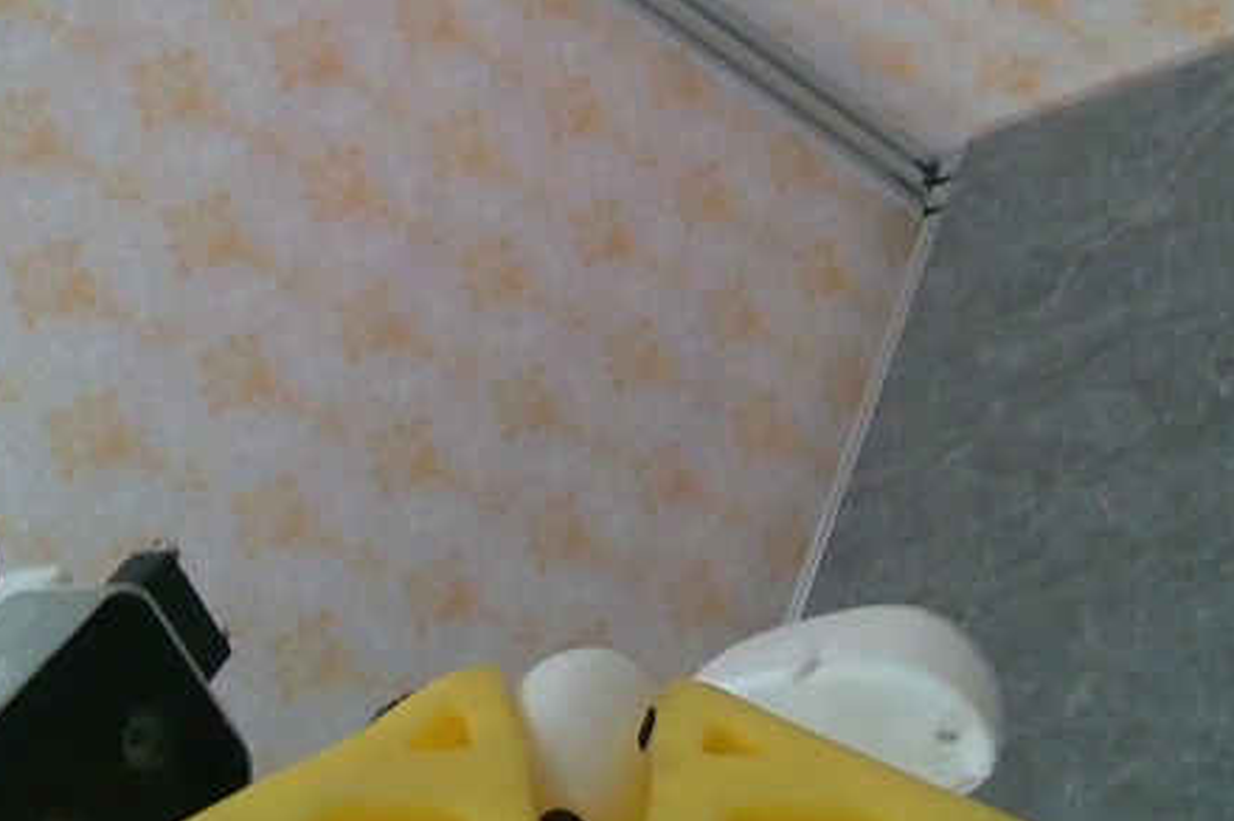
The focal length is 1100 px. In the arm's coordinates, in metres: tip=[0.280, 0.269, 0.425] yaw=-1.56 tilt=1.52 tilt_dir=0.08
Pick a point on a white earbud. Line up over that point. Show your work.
White earbud: at (586, 698)
Where the gripper would land: below the picture
Offset right in the picture ≈ 0.006 m
Offset up in the picture ≈ -0.004 m
Picture right, in the arm's axes = (cos(yaw), sin(yaw)) = (cos(-1.56), sin(-1.56)) = (0.011, -1.000)
Picture up, in the arm's axes = (-sin(yaw), cos(yaw)) = (1.000, 0.011)
Move = offset right × picture right + offset up × picture up = 0.006 × (0.011, -1.000) + (-0.004) × (1.000, 0.011) = (-0.004, -0.006) m
Goal = tip + move = (0.280, 0.269) + (-0.004, -0.006) = (0.276, 0.263) m
Length of the move = √((-0.004)² + (-0.006)²) = 0.007 m
Lined up to begin with (within 0.02 m)? 0.007 < 0.02, so yes
